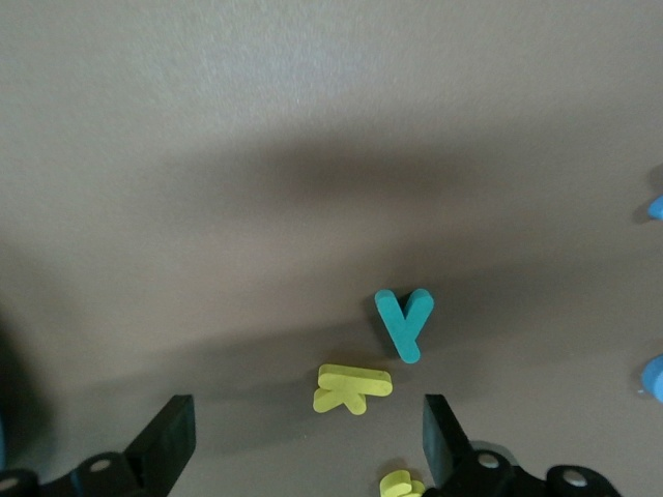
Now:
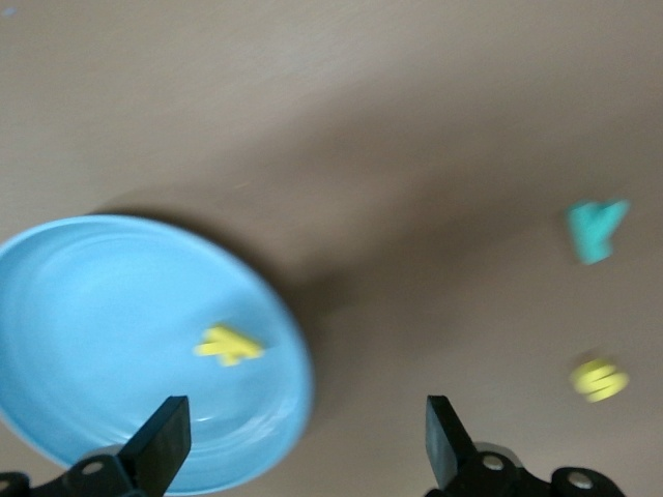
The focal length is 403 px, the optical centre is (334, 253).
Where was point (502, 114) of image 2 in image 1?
[298, 158]
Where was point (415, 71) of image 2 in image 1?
[186, 81]
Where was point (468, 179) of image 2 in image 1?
[252, 232]
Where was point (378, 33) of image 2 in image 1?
[136, 20]
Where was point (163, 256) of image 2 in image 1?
out of view
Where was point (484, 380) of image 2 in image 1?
[269, 477]
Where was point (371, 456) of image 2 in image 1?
out of view
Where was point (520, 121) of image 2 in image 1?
[320, 171]
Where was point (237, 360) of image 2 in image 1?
out of view
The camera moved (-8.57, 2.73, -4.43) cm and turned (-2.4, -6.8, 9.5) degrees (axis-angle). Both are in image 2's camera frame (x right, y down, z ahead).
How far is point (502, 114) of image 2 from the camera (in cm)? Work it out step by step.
In image 1: (298, 158)
Lens distortion: small
Without the rotation = (298, 158) rotated by (2.4, 6.8, -9.5) degrees = (329, 144)
Disparity in x = 329 − 502 = -173 px
Pixels from centre = 329 − 334 = -5 px
Depth = (focal length × move right − pixels from centre × move ahead) / disparity = (403 × (-8.57) − (-5) × (-4.43)) / (-173) = (-3453.71 − 22.15) / (-173) = -3475.86 / (-173) = 20.1 cm
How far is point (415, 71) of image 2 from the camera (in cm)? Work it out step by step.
In image 1: (186, 81)
Lens distortion: small
Without the rotation = (186, 81) rotated by (2.4, 6.8, -9.5) degrees = (209, 91)
Disparity in x = 209 − 415 = -206 px
Pixels from centre = 209 − 334 = -125 px
Depth = (focal length × move right − pixels from centre × move ahead) / disparity = (403 × (-8.57) − (-125) × (-4.43)) / (-206) = (-3453.71 − 553.75) / (-206) = -4007.46 / (-206) = 19.5 cm
